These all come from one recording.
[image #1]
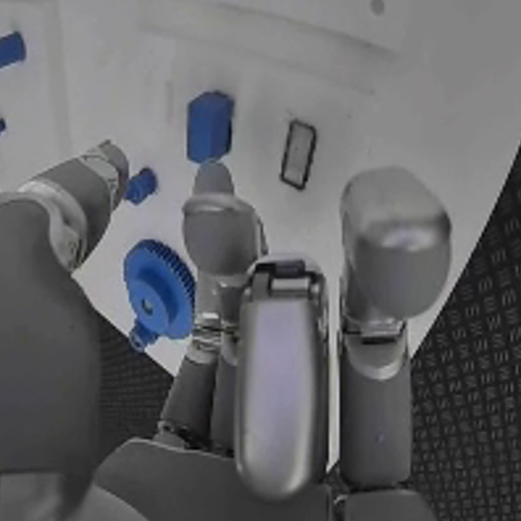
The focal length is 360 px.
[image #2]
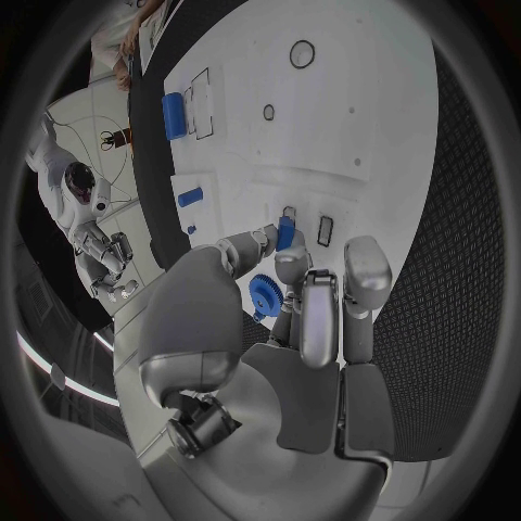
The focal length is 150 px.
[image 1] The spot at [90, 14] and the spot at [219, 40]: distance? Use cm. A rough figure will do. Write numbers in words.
eight centimetres
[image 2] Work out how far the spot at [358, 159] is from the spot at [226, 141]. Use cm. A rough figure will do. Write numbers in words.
fourteen centimetres
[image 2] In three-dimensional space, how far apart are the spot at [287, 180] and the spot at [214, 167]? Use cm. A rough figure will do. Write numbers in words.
eleven centimetres
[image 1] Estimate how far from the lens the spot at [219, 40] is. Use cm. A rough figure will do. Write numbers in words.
fourteen centimetres
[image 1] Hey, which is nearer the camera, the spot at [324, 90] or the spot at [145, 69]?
the spot at [324, 90]
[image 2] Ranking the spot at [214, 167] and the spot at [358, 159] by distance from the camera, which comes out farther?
the spot at [214, 167]
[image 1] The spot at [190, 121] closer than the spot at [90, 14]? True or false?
true
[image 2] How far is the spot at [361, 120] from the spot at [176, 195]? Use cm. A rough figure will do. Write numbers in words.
thirty-one centimetres
